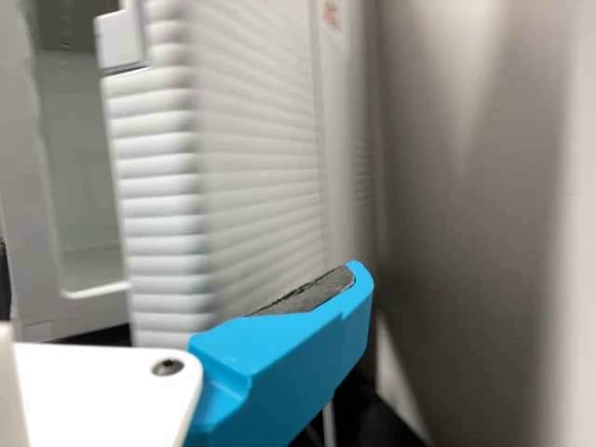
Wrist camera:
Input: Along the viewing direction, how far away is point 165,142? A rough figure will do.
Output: 15cm
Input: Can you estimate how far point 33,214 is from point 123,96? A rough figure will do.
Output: 24cm
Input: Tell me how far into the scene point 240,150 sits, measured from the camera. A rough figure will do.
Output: 18cm
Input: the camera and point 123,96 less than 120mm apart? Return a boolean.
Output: false
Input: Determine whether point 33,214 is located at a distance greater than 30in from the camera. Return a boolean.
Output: false
